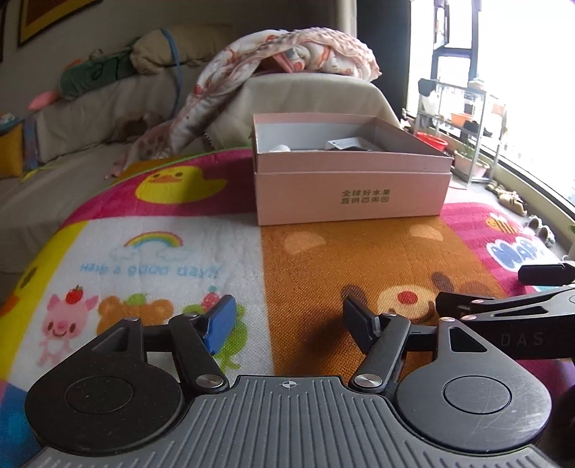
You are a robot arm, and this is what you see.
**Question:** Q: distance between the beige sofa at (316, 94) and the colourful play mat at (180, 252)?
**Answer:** Best guess: 36 cm.

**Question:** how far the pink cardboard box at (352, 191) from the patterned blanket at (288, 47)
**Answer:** Straight line: 35 cm.

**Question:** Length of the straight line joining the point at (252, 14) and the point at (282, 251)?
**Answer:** Close to 115 cm.

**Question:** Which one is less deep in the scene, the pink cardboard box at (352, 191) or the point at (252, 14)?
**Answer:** Should be the pink cardboard box at (352, 191).

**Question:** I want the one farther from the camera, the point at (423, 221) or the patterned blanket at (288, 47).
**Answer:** The patterned blanket at (288, 47), I'd say.

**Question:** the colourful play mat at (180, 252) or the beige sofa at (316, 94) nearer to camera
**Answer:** The colourful play mat, it seems.

